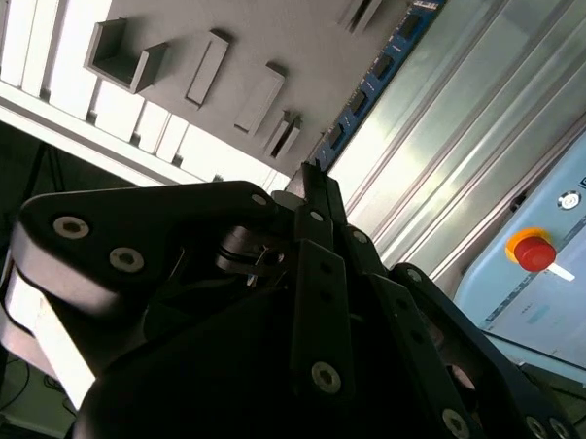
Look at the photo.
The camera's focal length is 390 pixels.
- Which has more distance from the camera: point 514,380 or point 289,143?
(a) point 289,143
(b) point 514,380
- a
- which is deeper point 542,217 or point 156,366
(a) point 542,217
(b) point 156,366
- a
- How much distance lies between point 514,380 and point 156,366, point to point?
(a) 8 cm
(b) 14 cm
(c) 24 cm
(d) 40 cm
- a
- Going by depth from the camera, is point 308,115 the nearer one relative to point 575,292?
(a) Yes
(b) No
- a
- Find out if point 146,81 is farther than 20 cm from the camera
(a) Yes
(b) No
- a
- If I drew a straight line from point 289,143 to point 575,292, how long would it be?
(a) 31 cm
(b) 16 cm
- a
